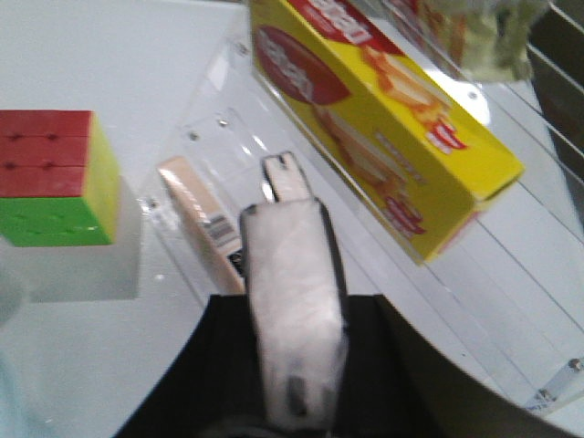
1. The spot at x=24, y=88 is less than 70 centimeters from camera, true?
A) Yes B) No
A) Yes
2. How much distance lies between the spot at x=358, y=255 and the spot at x=252, y=338, point to point?
A) 59.7 centimeters B) 95.5 centimeters C) 23.4 centimeters D) 37.4 centimeters
D) 37.4 centimeters
3. i need the depth for the spot at x=252, y=338
A) 4.7 centimeters B) 42.9 centimeters C) 9.8 centimeters D) 20.5 centimeters
C) 9.8 centimeters
4. Give the depth of the spot at x=159, y=393 relative to the camera.
A) 8.1 centimeters B) 5.0 centimeters C) 13.1 centimeters
A) 8.1 centimeters
5. How far are the spot at x=159, y=393 and the spot at x=32, y=17 from each other?
A) 232.1 centimeters B) 32.8 centimeters C) 120.9 centimeters D) 63.0 centimeters
D) 63.0 centimeters
